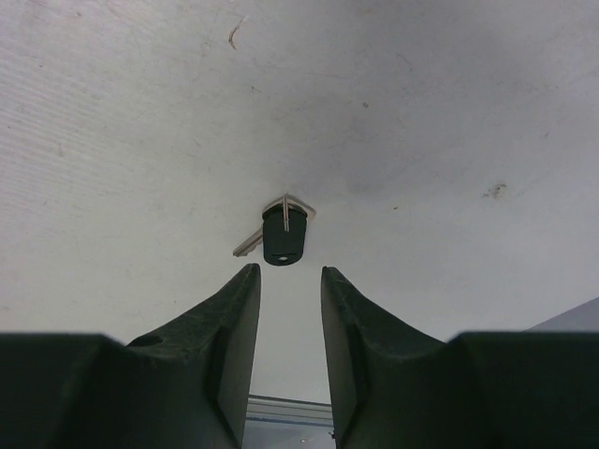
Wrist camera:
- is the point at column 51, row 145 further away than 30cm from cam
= Nope
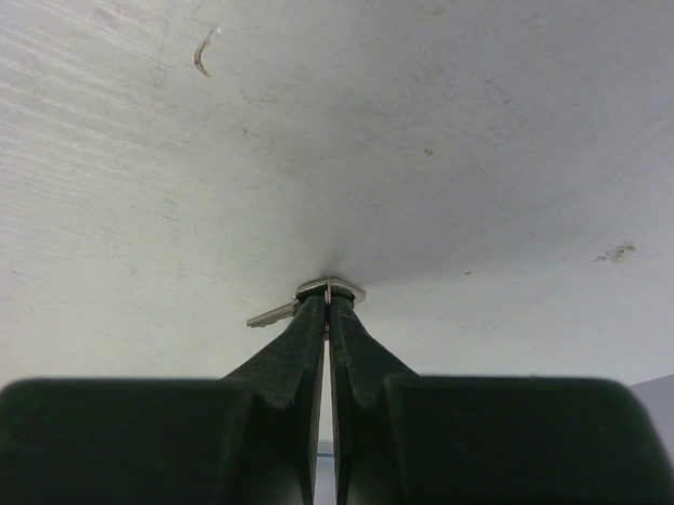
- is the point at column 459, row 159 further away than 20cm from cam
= Nope
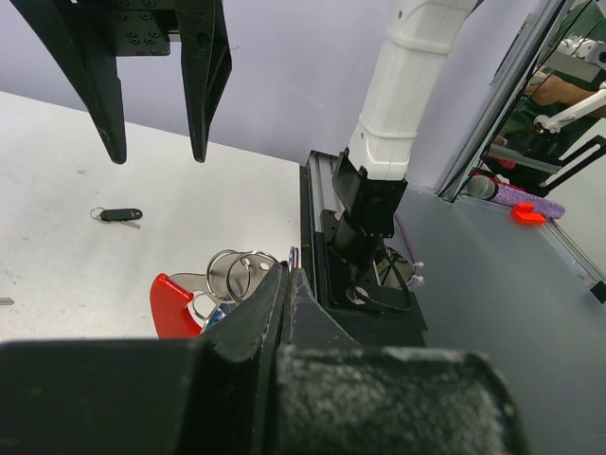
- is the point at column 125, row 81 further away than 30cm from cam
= Yep
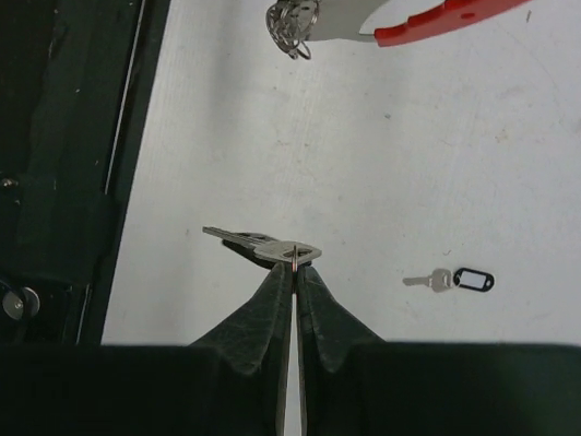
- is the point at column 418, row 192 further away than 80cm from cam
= Nope
